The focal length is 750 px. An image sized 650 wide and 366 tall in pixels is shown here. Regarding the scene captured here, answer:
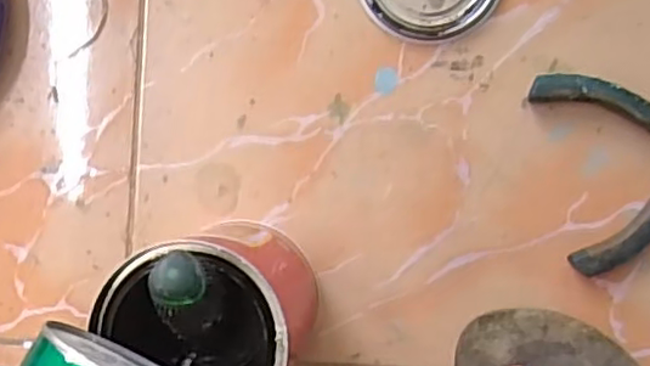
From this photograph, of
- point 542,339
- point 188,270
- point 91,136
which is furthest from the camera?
point 91,136

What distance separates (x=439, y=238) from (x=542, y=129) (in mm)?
99

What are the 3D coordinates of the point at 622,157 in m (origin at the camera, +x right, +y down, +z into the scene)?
(0.191, -0.016, 0.475)

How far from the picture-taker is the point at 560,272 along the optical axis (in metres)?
0.484

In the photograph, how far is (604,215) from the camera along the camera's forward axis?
47.8 cm

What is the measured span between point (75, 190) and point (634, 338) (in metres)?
0.386

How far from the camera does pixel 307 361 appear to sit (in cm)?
50.7

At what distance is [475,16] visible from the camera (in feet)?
1.594

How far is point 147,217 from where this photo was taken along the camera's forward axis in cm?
51.7

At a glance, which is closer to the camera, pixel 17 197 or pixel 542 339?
pixel 542 339

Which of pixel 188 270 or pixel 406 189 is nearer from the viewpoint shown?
pixel 188 270

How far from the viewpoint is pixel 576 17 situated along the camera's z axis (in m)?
0.481

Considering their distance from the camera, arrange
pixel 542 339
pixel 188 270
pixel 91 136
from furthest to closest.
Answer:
1. pixel 91 136
2. pixel 542 339
3. pixel 188 270

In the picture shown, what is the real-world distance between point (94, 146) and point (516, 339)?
1.026 feet

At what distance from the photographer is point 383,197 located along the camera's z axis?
497mm

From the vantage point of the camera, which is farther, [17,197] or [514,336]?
[17,197]

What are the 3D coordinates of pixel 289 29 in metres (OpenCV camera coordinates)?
(-0.024, -0.104, 0.503)

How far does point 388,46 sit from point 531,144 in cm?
11.4

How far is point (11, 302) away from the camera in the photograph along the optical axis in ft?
1.740

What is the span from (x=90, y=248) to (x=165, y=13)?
170 millimetres

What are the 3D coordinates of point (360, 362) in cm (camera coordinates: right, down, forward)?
(2.4, 12.0, 50.3)

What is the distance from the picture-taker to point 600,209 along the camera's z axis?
479 millimetres

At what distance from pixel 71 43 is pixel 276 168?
0.557 feet
